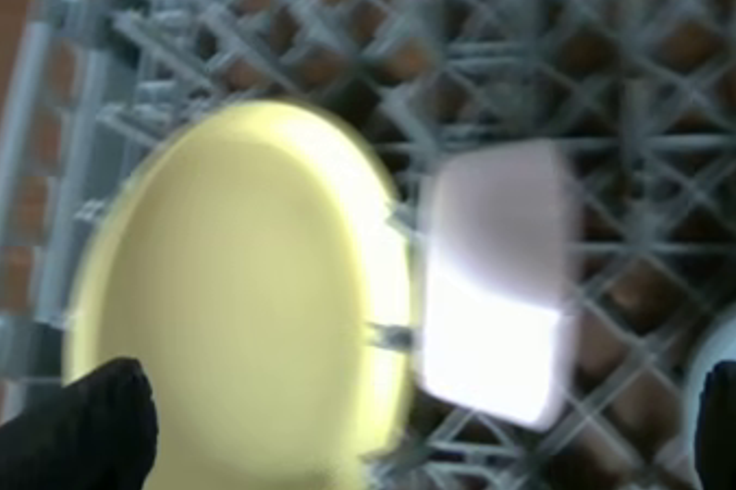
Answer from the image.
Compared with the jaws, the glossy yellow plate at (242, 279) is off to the left.
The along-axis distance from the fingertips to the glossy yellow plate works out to 0.176m.
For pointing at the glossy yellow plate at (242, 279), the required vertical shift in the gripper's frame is down.
